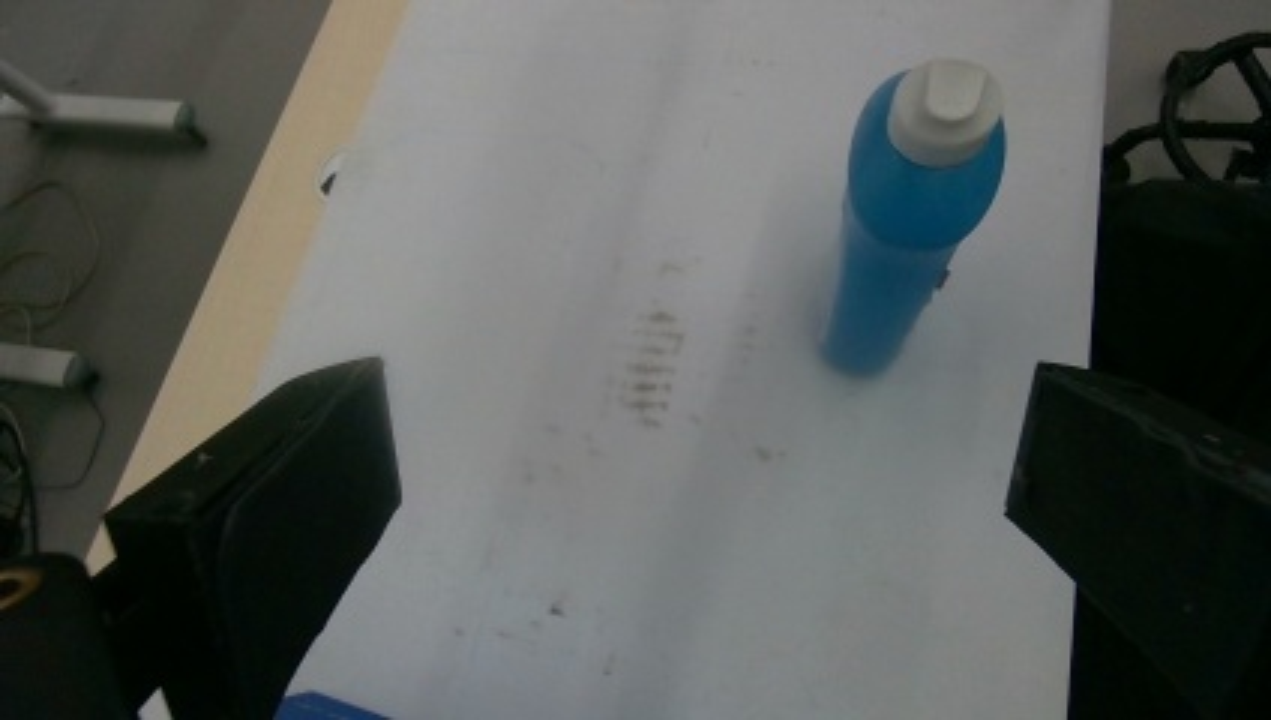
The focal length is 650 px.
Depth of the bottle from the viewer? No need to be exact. 8 in
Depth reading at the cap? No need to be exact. 8 in
